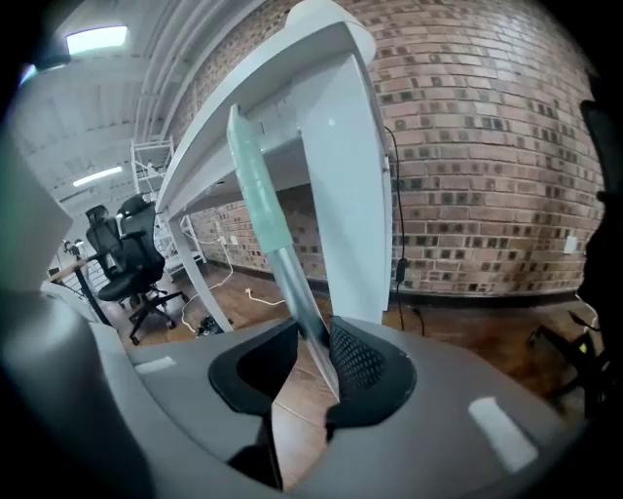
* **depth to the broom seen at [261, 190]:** 99 mm.
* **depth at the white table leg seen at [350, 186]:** 92 mm.
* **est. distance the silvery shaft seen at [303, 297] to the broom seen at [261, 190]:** 84 mm.
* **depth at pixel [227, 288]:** 1203 mm.
